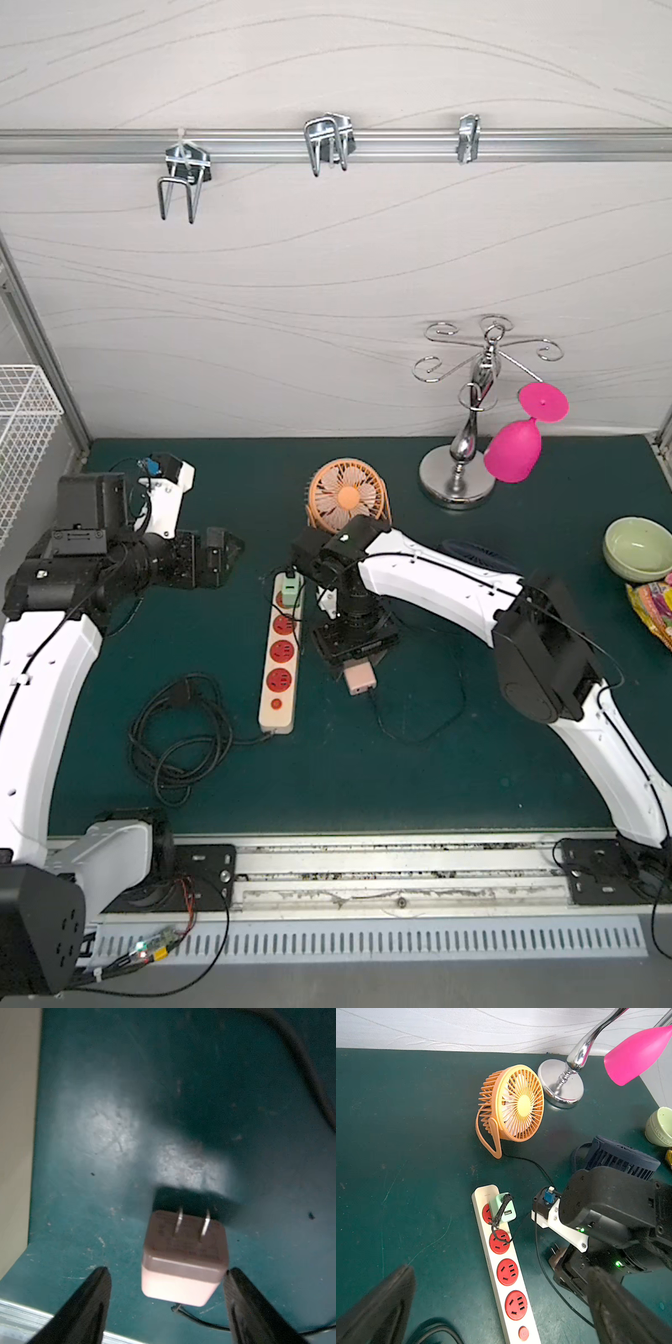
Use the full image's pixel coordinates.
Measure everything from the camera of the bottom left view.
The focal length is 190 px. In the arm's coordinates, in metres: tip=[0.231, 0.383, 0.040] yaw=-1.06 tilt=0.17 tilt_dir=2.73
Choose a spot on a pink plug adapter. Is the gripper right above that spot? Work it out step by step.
Pink plug adapter: pixel (183, 1257)
Going straight down, the gripper lands at: (164, 1279)
Offset right in the image ≈ 0.008 m
Offset up in the image ≈ 0.017 m
Image right, in the arm's axes = (cos(yaw), sin(yaw)) = (cos(-1.06), sin(-1.06)) = (0.489, -0.872)
Image up, in the arm's axes = (-sin(yaw), cos(yaw)) = (0.872, 0.489)
Move = offset right × image right + offset up × image up = 0.008 × (0.489, -0.872) + 0.017 × (0.872, 0.489) = (0.019, 0.001) m
Target = tip + move = (0.231, 0.383) + (0.019, 0.001) = (0.250, 0.384) m
Length of the move = √(0.019² + 0.001²) = 0.019 m
Lined up (within 0.02 m)? 0.019 < 0.02, so yes
